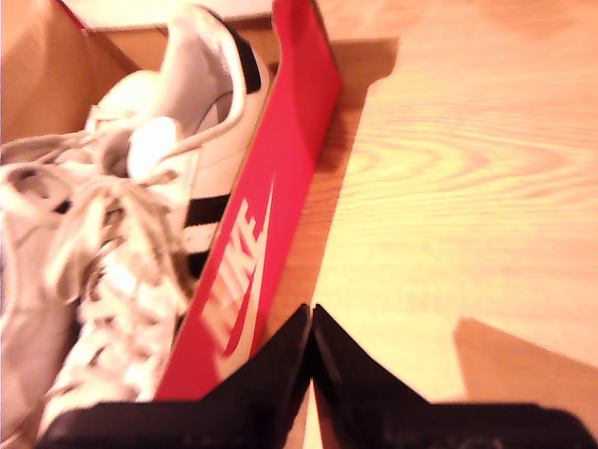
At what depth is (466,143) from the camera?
274mm

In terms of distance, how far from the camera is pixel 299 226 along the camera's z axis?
28.7 cm

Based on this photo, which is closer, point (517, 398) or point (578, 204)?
point (517, 398)

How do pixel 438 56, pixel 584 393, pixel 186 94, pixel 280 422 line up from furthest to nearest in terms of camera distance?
pixel 438 56
pixel 186 94
pixel 584 393
pixel 280 422

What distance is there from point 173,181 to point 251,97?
0.244 ft

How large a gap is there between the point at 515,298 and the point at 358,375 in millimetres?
164

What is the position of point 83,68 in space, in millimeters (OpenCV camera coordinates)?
(-177, -125, 343)

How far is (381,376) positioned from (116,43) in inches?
14.56

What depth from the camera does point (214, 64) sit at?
283 mm

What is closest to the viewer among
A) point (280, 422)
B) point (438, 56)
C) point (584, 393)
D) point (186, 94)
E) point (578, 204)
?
point (280, 422)

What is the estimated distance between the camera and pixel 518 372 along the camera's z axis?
204 millimetres

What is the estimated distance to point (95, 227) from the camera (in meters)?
0.21

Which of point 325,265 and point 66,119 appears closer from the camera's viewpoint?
point 325,265

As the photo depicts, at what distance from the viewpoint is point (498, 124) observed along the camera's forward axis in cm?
27.2

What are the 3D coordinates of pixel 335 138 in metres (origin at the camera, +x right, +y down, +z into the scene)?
(0.023, -0.063, 0.314)

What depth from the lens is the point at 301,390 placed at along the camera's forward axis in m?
0.10

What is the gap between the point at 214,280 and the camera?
0.20 m

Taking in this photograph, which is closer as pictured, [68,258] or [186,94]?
[68,258]

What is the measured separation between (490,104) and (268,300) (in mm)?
193

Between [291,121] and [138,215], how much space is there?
0.364ft

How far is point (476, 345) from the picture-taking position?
0.707 ft

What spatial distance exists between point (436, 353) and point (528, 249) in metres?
0.07

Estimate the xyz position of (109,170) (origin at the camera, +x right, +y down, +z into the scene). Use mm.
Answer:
(-106, -29, 233)
